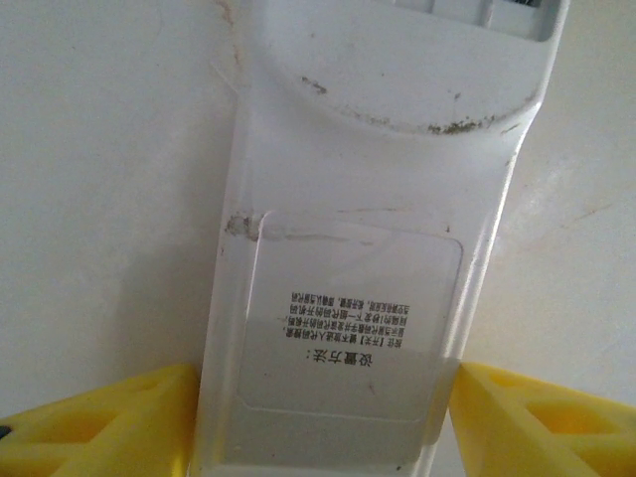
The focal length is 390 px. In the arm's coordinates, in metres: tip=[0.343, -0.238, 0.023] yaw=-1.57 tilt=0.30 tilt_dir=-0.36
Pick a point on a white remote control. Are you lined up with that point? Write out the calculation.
White remote control: at (358, 248)
Going straight down, the gripper lands at: (325, 383)
Offset right in the picture ≈ 0.005 m
Offset up in the picture ≈ 0.036 m
Picture right, in the arm's axes = (cos(yaw), sin(yaw)) = (cos(-1.57), sin(-1.57)) = (0.001, -1.000)
Picture up, in the arm's axes = (-sin(yaw), cos(yaw)) = (1.000, 0.001)
Move = offset right · picture right + offset up · picture up = 0.005 · (0.001, -1.000) + 0.036 · (1.000, 0.001) = (0.036, -0.005) m
Goal = tip + move = (0.343, -0.238) + (0.036, -0.005) = (0.379, -0.243) m
Length of the move = √(0.036² + (-0.005)²) = 0.036 m
Lined up (within 0.02 m)? 0.036 ≥ 0.02, so no
